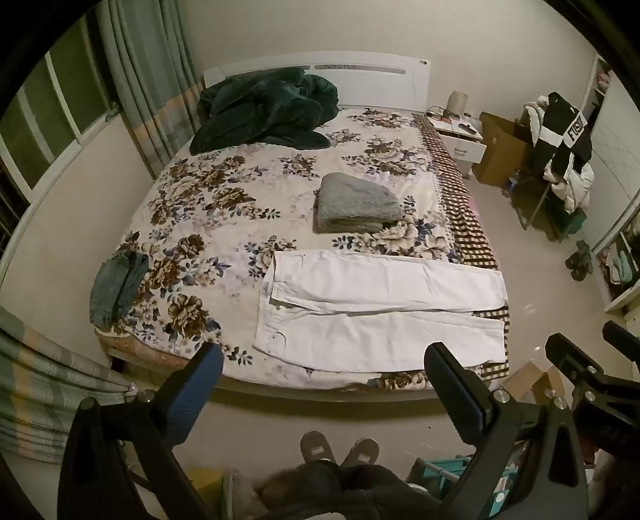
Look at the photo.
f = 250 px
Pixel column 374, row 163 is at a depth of 1.14 m.
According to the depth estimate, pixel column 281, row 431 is 0.93 m from the camera.
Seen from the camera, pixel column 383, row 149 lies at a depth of 1.22 m.
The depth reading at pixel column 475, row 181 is 1.85 m.
